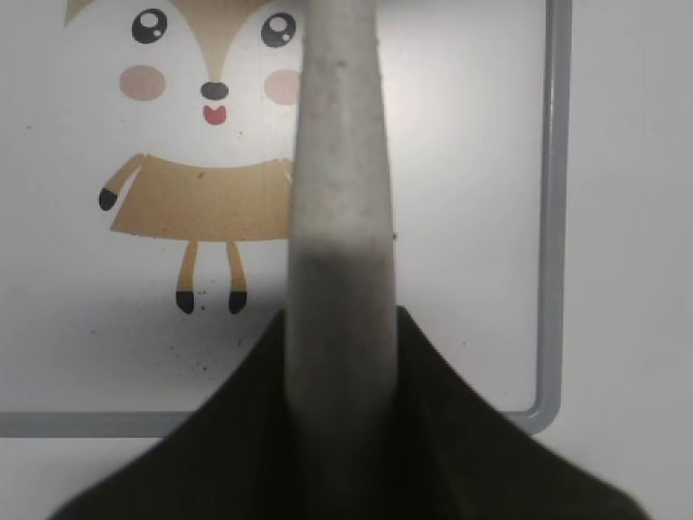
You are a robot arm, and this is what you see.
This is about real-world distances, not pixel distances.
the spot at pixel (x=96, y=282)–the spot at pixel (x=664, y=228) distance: 0.18 m
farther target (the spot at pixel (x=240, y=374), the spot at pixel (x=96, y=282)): the spot at pixel (x=96, y=282)
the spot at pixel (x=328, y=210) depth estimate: 0.08 m
